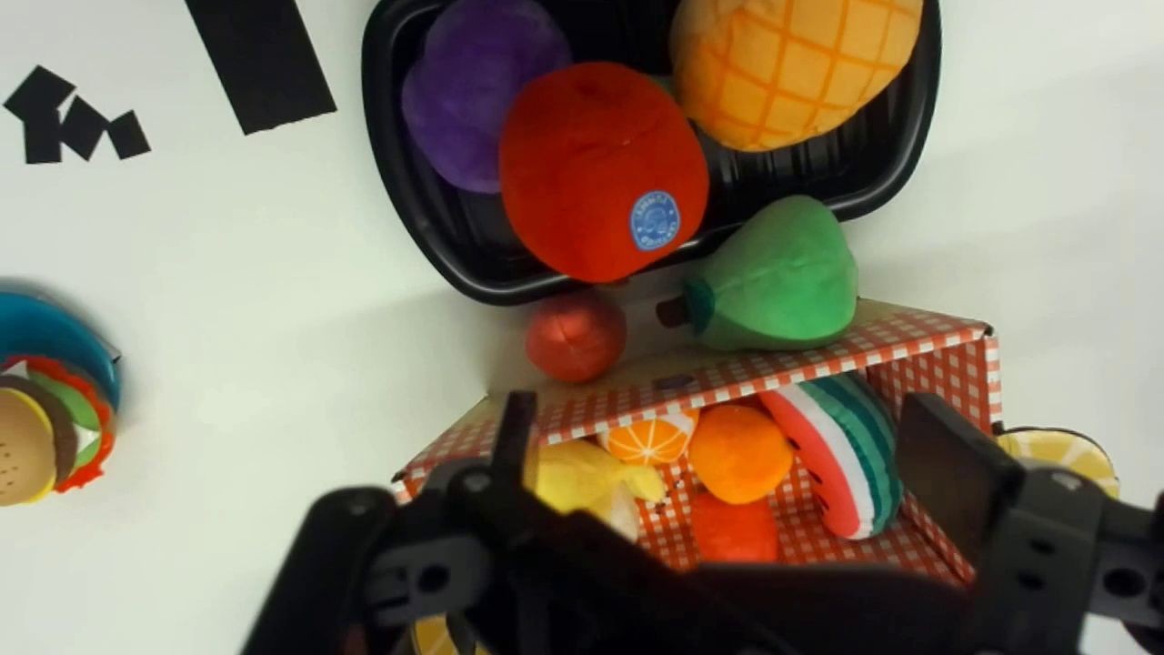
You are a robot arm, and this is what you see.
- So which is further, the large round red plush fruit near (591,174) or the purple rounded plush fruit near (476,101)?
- The purple rounded plush fruit.
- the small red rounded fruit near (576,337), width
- 53 mm.
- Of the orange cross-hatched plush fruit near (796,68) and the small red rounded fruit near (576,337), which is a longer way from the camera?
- The small red rounded fruit.
